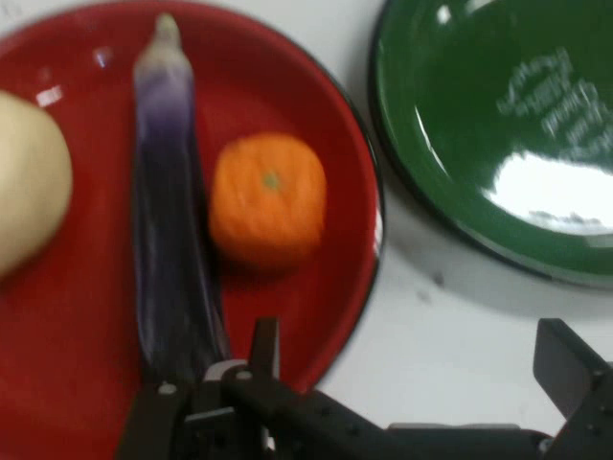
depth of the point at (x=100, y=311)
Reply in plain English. The z-distance from the camera to the point at (x=100, y=311) is 289mm.
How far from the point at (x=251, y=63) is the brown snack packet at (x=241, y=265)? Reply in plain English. I can't spot any brown snack packet.
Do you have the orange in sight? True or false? true
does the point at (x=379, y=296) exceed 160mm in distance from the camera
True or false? true
